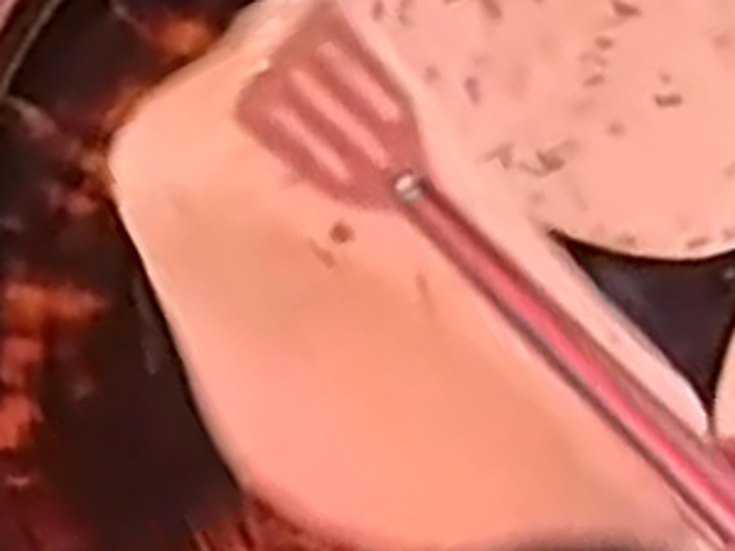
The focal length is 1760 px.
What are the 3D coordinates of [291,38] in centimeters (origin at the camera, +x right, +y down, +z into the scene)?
(-2.3, -7.2, 53.6)

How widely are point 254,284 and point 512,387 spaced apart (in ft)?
0.33

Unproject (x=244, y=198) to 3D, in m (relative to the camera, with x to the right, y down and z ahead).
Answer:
(-0.038, -0.024, 0.550)

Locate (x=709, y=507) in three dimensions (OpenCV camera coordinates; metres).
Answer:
(0.095, 0.065, 0.485)

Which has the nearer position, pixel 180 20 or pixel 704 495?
pixel 704 495

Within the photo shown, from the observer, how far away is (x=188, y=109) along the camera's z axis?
1.823 ft

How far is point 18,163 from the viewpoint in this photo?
2.302ft

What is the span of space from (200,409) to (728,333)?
207 mm

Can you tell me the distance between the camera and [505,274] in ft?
1.67

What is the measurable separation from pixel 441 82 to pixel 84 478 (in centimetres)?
21.8

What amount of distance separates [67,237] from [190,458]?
102mm

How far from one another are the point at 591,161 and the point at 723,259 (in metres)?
0.07

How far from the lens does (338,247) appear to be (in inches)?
21.11

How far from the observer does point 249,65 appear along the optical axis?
21.39 inches

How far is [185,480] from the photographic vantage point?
2.118 ft

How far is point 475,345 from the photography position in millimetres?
526

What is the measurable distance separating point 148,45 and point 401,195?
0.24 metres

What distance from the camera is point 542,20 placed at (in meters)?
0.73

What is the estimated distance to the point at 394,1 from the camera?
2.401ft
